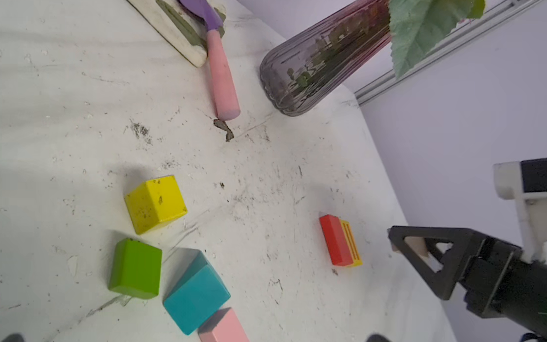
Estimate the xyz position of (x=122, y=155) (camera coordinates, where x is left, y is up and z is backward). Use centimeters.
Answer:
(12.3, 1.2, -25.2)

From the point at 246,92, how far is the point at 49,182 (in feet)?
1.056

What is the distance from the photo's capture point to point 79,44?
0.851ft

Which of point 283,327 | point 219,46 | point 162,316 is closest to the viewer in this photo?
point 162,316

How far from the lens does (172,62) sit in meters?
0.360

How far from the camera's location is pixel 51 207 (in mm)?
188

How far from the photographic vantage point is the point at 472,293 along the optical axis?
1.163ft

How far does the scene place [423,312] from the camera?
2.237ft

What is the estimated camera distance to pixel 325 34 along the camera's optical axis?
478 millimetres

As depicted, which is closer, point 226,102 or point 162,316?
point 162,316

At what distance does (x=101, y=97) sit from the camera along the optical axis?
10.11 inches

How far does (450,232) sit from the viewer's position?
36.5 cm

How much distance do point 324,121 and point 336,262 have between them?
0.308 metres

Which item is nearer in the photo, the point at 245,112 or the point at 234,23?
the point at 245,112

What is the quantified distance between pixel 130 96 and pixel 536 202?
1.269ft

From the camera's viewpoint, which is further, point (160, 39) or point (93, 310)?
point (160, 39)

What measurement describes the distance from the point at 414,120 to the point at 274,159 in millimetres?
560

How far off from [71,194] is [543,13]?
945 mm

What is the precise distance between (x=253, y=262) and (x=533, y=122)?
0.717m

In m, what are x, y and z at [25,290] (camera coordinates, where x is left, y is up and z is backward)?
(0.136, -0.062, -0.160)

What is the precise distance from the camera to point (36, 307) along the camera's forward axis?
16.2 centimetres

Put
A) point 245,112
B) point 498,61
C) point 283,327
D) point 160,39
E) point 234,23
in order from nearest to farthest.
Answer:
point 283,327
point 160,39
point 245,112
point 234,23
point 498,61

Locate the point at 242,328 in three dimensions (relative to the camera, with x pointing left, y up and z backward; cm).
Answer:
(2.7, -11.7, -26.8)
